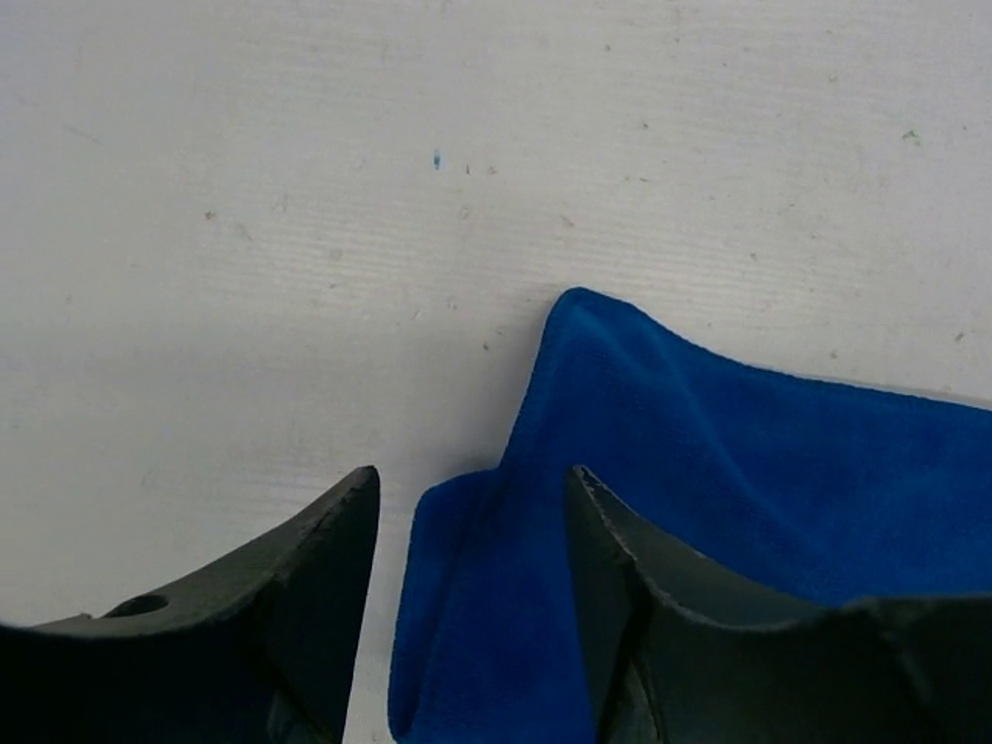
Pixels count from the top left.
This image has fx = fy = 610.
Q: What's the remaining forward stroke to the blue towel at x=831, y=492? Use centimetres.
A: 2.4 centimetres or so.
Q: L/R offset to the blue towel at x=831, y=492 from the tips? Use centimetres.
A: 11.7 centimetres to the right.
